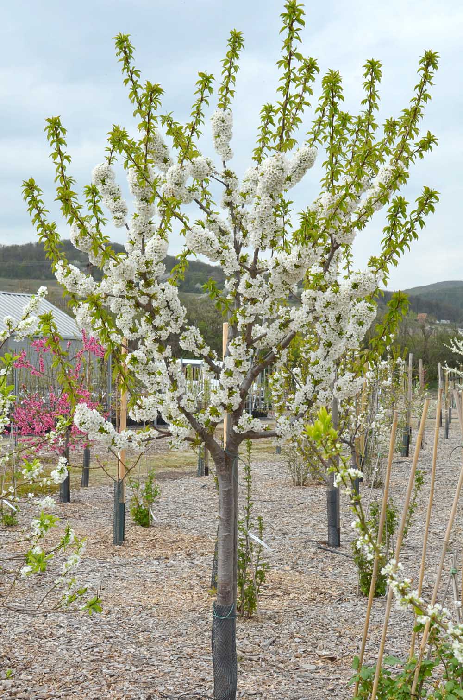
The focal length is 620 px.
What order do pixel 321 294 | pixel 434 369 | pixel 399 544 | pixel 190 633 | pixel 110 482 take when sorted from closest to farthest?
1. pixel 399 544
2. pixel 321 294
3. pixel 190 633
4. pixel 110 482
5. pixel 434 369

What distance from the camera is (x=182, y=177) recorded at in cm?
332

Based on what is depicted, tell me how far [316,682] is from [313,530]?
3698 mm

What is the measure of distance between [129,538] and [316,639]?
3.10m

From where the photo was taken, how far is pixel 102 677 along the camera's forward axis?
11.5 ft

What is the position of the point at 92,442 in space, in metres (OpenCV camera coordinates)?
(-2.31, 1.53, 10.26)

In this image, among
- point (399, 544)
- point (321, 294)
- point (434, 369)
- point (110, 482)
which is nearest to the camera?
point (399, 544)

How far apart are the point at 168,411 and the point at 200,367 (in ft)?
57.3

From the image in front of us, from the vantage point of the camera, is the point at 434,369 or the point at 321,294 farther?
the point at 434,369

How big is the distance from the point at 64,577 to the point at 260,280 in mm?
1796

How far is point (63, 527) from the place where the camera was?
708 cm

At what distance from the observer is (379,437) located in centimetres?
840

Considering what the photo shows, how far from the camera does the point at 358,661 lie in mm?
2666

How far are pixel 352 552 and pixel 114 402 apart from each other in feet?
18.8

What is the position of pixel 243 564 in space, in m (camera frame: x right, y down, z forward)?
(0.09, 1.59, 4.57)

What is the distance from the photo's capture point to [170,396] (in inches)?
127

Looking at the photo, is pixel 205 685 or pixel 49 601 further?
pixel 49 601

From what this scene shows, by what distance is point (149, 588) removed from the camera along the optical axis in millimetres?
5145

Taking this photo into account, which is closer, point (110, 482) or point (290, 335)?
point (290, 335)

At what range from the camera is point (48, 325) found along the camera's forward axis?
316 cm

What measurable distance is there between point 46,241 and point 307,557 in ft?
13.6

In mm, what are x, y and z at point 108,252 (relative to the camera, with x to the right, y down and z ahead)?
(-630, -498, 3150)

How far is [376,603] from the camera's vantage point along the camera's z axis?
16.1ft
